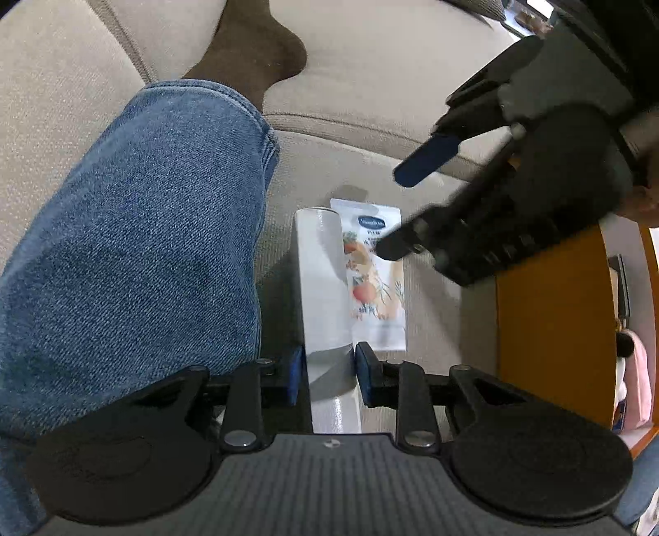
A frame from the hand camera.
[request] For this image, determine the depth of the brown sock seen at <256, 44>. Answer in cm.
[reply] 23.0
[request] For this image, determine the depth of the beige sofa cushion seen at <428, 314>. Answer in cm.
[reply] 22.8
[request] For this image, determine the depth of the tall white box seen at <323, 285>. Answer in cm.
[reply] 14.9
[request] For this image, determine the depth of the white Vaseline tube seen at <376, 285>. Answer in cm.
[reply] 22.2
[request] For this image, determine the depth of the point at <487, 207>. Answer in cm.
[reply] 10.8
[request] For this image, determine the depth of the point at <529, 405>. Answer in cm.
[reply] 6.4
